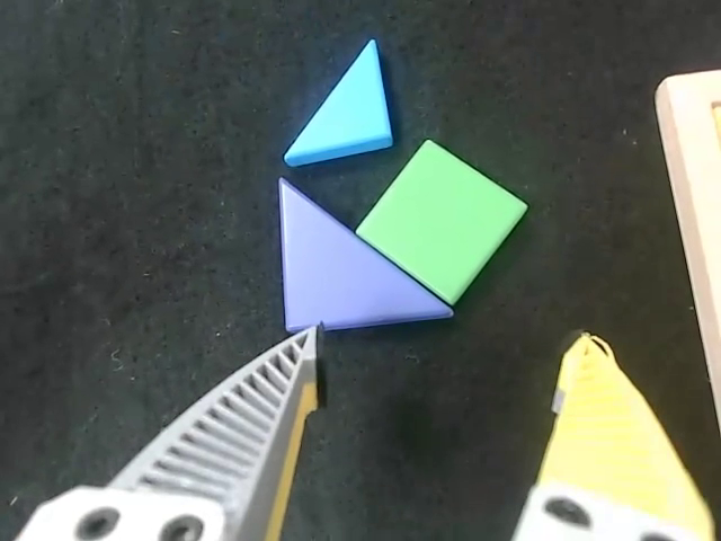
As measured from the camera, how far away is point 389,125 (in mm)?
152

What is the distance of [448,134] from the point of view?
15.7 cm

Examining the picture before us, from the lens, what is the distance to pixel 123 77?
0.600 feet

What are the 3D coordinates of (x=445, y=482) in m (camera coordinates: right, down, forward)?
(0.025, 0.057, 0.135)

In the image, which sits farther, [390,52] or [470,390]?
[390,52]

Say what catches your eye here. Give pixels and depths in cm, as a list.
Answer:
- green square [442, 220]: 14.0 cm
- light blue triangle [350, 111]: 15.5 cm
- indigo triangle [332, 276]: 14.2 cm

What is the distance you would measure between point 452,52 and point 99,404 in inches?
6.06

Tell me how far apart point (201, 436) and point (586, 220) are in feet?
0.379

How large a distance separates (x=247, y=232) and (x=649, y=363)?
11.9 centimetres

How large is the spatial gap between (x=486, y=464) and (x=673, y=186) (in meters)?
0.091

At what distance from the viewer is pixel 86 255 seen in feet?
0.554

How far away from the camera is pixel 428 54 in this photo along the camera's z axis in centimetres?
16.4

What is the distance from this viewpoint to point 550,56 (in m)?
0.157

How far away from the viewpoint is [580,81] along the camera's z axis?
0.153 meters

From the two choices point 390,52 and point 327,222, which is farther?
point 390,52

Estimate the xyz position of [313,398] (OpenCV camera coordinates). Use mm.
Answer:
(-8, 29, 111)

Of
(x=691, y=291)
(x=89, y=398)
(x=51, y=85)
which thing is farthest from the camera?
(x=51, y=85)

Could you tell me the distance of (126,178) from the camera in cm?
17.3
